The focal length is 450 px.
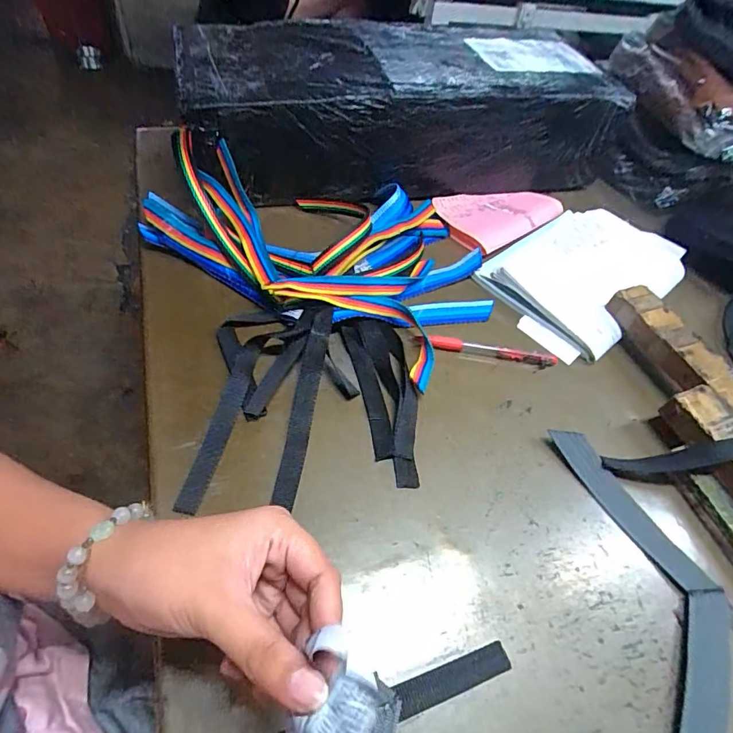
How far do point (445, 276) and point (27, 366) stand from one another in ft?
4.176

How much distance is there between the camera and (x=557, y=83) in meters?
0.499

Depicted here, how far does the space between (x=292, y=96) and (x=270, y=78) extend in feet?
0.102

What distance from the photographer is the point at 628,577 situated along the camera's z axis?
311 mm

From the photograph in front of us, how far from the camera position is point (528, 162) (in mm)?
556

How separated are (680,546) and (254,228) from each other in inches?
18.56

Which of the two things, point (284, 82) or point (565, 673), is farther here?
point (284, 82)

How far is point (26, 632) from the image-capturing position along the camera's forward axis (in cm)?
33.7

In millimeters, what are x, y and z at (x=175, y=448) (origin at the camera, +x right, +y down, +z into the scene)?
(-140, 60, 331)

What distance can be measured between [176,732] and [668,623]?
30.2cm

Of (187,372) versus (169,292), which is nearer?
(187,372)

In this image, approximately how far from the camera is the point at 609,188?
0.614 m

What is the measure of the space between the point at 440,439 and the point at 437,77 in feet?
1.230

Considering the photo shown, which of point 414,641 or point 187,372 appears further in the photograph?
point 187,372

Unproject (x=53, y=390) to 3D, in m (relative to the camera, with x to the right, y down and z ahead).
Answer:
(-0.823, 0.063, 1.190)

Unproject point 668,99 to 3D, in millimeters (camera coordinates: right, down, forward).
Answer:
(354, -313, 530)

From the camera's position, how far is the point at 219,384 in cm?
36.9

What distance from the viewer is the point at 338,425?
35.5 cm

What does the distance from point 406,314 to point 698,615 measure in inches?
12.07

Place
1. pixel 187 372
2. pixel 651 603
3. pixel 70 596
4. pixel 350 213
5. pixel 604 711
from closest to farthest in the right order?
pixel 70 596 < pixel 604 711 < pixel 651 603 < pixel 187 372 < pixel 350 213

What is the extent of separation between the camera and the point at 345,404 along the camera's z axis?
368 mm

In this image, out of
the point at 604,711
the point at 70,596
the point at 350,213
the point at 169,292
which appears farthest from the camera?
the point at 350,213

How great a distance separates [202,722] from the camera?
23.8 centimetres
